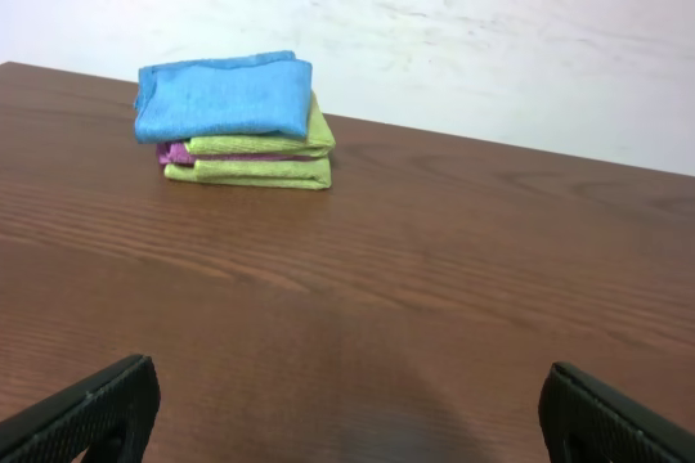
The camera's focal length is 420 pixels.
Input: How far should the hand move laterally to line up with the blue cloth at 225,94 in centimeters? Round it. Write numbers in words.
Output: twelve centimetres left
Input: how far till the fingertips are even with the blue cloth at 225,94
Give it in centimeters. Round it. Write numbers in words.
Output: thirty-six centimetres
